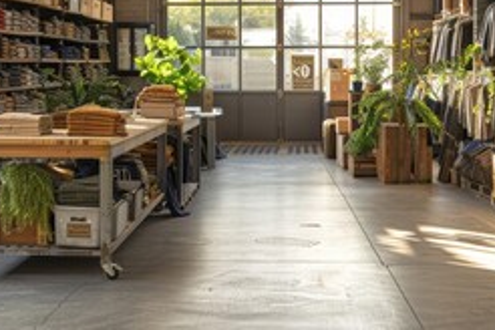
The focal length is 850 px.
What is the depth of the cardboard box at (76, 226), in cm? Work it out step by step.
Edges: (54, 226), (99, 226)
Actual size: about 29.0 cm
Size in pixels = 99 - 54 = 45 px
Depth = focal length * actual size / size in pixels = 850 * 29.0 / 45 = 547.8 cm
